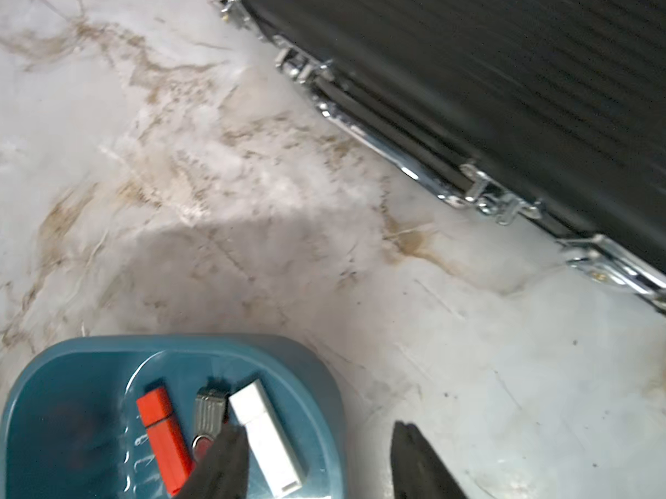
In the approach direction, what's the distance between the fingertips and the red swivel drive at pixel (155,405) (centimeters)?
8.8cm
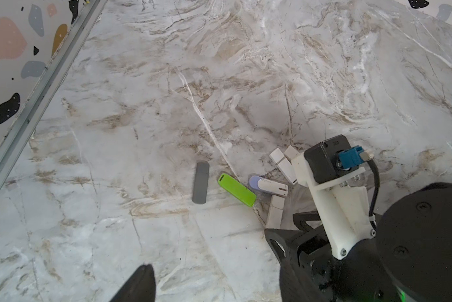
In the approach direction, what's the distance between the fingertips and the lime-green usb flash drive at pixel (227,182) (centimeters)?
19.2cm
